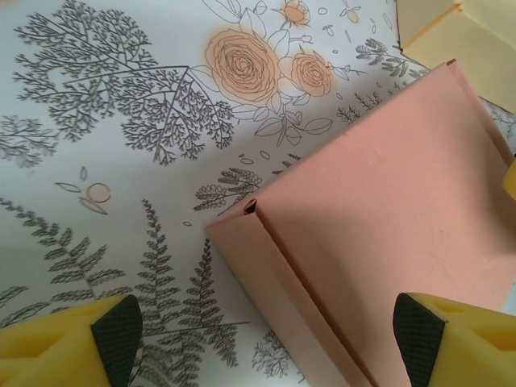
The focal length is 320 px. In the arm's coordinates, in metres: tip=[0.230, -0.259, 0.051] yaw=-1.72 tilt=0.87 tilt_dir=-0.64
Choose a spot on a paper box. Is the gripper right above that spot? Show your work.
Paper box: at (400, 207)
Spot straight below the gripper: (223, 304)
Gap right in the image ~ 0.053 m
Gap up in the image ~ 0.035 m
Image right, in the arm's axes = (cos(yaw), sin(yaw)) = (cos(-1.72), sin(-1.72)) = (-0.149, -0.989)
Image up, in the arm's axes = (-sin(yaw), cos(yaw)) = (0.989, -0.149)
Move = gap right * image right + gap up * image up = 0.053 * (-0.149, -0.989) + 0.035 * (0.989, -0.149) = (0.027, -0.058) m
Goal = tip + move = (0.230, -0.259) + (0.027, -0.058) = (0.257, -0.317) m
Distance to move = sqrt(0.027**2 + (-0.058)**2) = 0.064 m
Lined up (within 0.02 m)? 0.064 >= 0.02, so no
